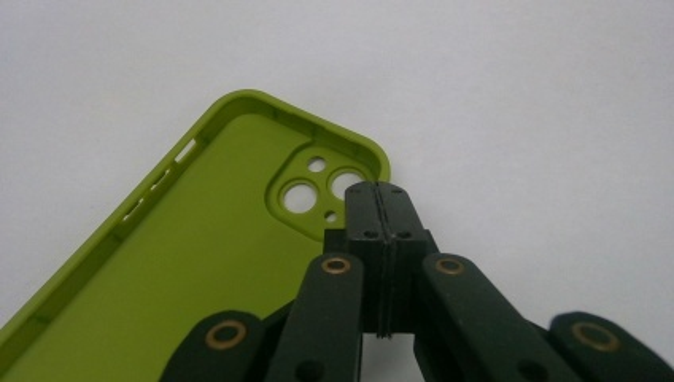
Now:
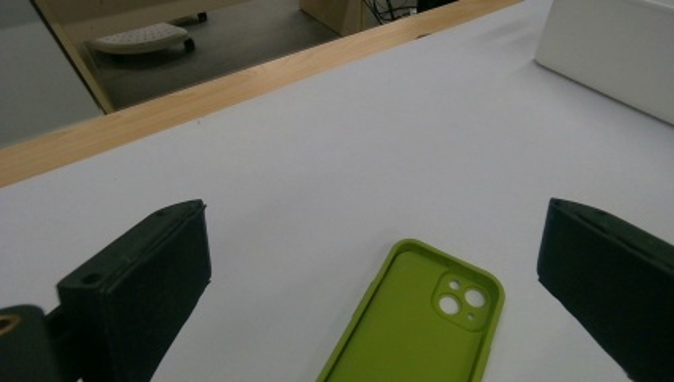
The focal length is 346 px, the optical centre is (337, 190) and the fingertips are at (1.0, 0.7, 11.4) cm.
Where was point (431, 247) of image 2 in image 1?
[284, 103]
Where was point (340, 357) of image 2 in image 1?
[84, 280]
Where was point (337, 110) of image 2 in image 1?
out of view
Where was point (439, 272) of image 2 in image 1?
[294, 146]
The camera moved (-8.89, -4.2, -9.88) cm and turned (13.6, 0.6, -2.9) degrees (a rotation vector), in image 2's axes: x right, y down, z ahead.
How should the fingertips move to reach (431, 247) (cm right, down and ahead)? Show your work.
In image 1: (284, 103)
Lens distortion: small
Corrected for the turn = (284, 103) rotated by (-13.6, -0.6, 2.9) degrees = (284, 184)
Parallax in x = 284 - 431 = -147 px
Pixels from centre = 284 - 337 = -53 px
Depth = (focal length × move right - pixels from centre × move ahead) / parallax = (346 × (-8.89) - (-53) × (-9.88)) / (-147) = (-3075.94 - 523.64) / (-147) = -3599.58 / (-147) = 24.5 cm
Right of the camera = (x - centre x) × depth / focal length = (431 - 337) × 24.5 / 346 = 6.7 cm
Down from the camera = (y - centre y) × depth / focal length = (247 - 190) × 24.5 / 346 = 4.0 cm
From the fingertips = (right, down, depth) - fingertips = (6.7, 4.0, 24.5) - (1.0, 0.7, 11.4) = (5.7, 3.3, 13.1) cm
Between the fingers? no
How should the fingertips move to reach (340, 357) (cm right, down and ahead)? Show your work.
In image 1: (84, 280)
Lens distortion: small
Corrected for the turn = (84, 280) rotated by (-13.6, -0.6, 2.9) degrees = (48, 361)
Parallax in x = 48 - 340 = -292 px
Pixels from centre = 48 - 337 = -289 px
Depth = (focal length × move right - pixels from centre × move ahead) / parallax = (346 × (-8.89) - (-289) × (-9.88)) / (-292) = (-3075.94 - 2855.32) / (-292) = -5931.26 / (-292) = 20.3 cm
Right of the camera = (x - centre x) × depth / focal length = (340 - 337) × 20.3 / 346 = 0.2 cm
Down from the camera = (y - centre y) × depth / focal length = (357 - 190) × 20.3 / 346 = 9.8 cm
From the fingertips = (right, down, depth) - fingertips = (0.2, 9.8, 20.3) - (1.0, 0.7, 11.4) = (-0.8, 9.1, 8.9) cm
Between the fingers? no
